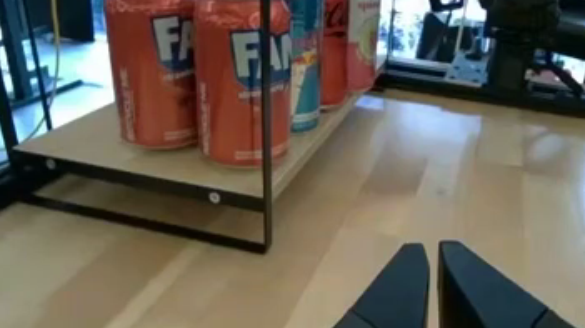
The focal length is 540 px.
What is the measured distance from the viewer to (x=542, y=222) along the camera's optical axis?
0.421 m

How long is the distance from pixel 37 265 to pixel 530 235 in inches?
13.76

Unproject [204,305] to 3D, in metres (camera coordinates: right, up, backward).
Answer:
(-0.051, -0.085, -0.334)

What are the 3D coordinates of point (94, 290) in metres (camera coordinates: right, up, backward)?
(-0.118, -0.077, -0.346)

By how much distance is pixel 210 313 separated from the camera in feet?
1.077

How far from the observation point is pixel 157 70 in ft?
1.275

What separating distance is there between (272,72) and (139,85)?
98 millimetres

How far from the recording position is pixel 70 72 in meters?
3.068

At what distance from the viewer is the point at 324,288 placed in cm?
34.8

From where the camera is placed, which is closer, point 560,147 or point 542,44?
point 560,147

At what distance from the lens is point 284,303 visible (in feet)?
1.100

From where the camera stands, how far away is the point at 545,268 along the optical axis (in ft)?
1.199

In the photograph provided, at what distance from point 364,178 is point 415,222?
7.9 centimetres

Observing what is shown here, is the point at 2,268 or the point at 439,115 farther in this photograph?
the point at 439,115

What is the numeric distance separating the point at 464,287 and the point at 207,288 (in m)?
0.286

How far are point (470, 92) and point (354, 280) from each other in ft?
1.391

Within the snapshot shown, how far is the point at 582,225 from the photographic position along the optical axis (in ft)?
1.367

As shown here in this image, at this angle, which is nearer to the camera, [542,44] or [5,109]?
[5,109]

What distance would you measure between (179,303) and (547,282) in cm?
24.4

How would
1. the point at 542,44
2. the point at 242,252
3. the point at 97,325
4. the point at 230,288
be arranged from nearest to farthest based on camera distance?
the point at 97,325, the point at 230,288, the point at 242,252, the point at 542,44

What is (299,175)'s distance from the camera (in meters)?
0.487

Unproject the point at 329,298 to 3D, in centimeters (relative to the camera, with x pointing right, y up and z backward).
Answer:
(2.4, -8.5, -34.0)

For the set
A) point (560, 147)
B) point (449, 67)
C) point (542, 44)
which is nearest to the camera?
point (560, 147)
